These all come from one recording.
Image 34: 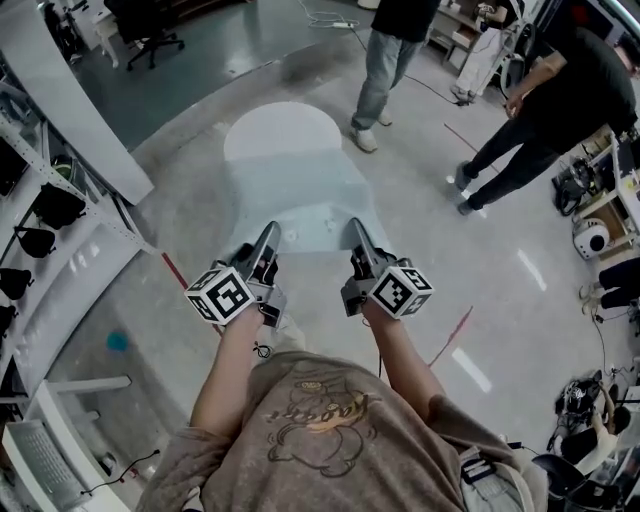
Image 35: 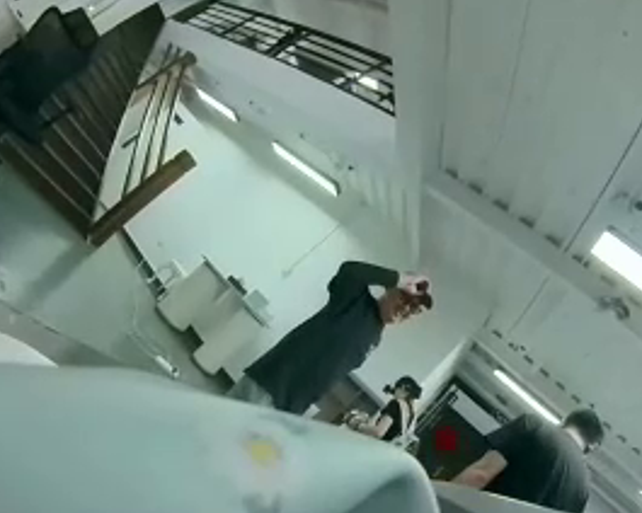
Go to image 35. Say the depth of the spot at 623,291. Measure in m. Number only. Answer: 2.00
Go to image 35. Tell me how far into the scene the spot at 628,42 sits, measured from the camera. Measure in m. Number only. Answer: 1.18
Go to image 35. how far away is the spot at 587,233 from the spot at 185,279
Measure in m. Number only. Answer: 3.66
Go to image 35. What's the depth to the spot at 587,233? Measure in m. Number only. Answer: 2.03
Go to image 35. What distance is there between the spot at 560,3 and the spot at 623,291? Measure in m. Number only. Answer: 1.87
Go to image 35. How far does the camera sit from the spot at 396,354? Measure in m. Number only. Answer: 3.46
